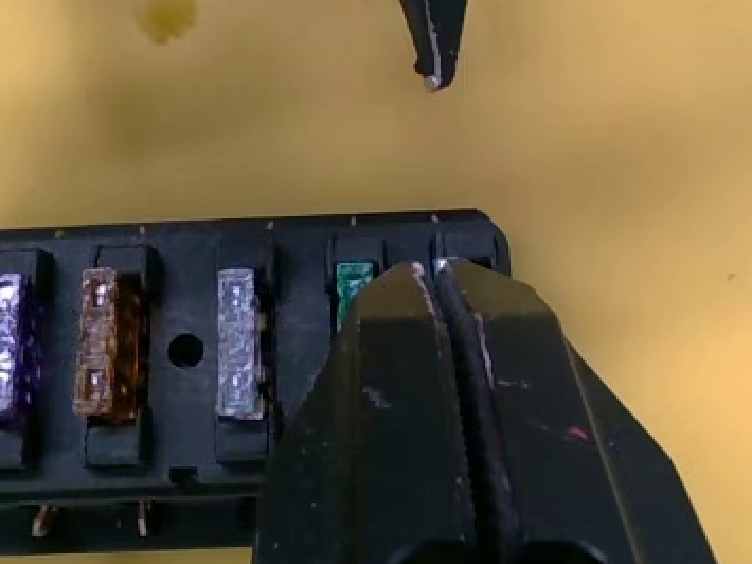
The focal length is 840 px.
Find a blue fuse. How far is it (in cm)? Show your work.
Pixel: (7, 380)
Edges: (1, 422), (20, 275)
Size in pixels = sqrt((20 - 1)**2 + (422 - 275)**2) = 148 px
Physical size ~ 1.9 cm
Distance from the camera = focal length * physical size / size in pixels = 840 * 1.9 / 148 = 10.8 cm
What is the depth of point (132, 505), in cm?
11.7
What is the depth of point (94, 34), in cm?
15.8
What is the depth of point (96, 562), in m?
0.127
